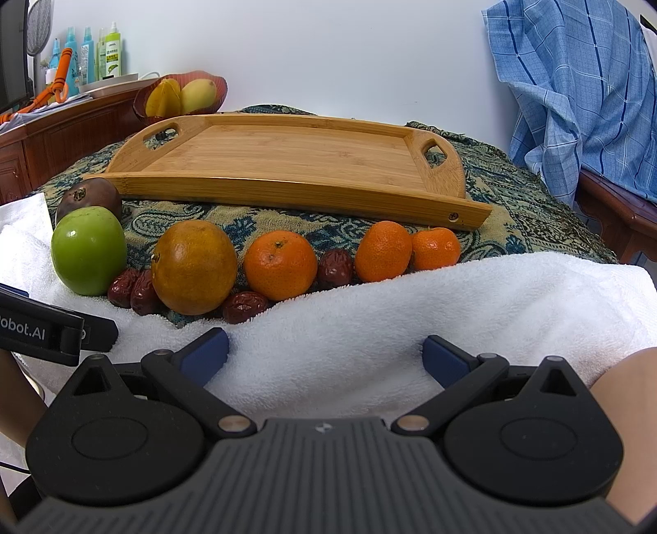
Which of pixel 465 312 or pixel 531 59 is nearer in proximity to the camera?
pixel 465 312

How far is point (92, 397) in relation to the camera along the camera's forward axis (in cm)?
5.4

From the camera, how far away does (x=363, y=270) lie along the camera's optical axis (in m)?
0.177

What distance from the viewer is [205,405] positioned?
0.062 m

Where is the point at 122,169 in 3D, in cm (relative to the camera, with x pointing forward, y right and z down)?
(26.1, -21.4, -9.9)

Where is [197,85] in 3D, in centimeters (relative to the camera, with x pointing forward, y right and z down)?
(50.7, -26.0, -35.8)

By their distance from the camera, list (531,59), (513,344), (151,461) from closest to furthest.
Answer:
(151,461)
(513,344)
(531,59)

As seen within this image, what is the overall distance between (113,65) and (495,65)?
1.046m

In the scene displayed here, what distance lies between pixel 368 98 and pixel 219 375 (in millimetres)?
780

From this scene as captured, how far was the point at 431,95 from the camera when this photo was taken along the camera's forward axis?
689 mm

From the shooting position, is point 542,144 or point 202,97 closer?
point 202,97

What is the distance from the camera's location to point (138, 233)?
0.210m

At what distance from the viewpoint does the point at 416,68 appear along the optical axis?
2.143 ft

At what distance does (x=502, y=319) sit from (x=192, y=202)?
0.835 feet

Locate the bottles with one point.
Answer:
[100,55]

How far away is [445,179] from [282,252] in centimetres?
17.9

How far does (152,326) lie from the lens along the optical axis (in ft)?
0.486

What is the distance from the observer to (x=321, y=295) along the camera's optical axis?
16.1cm
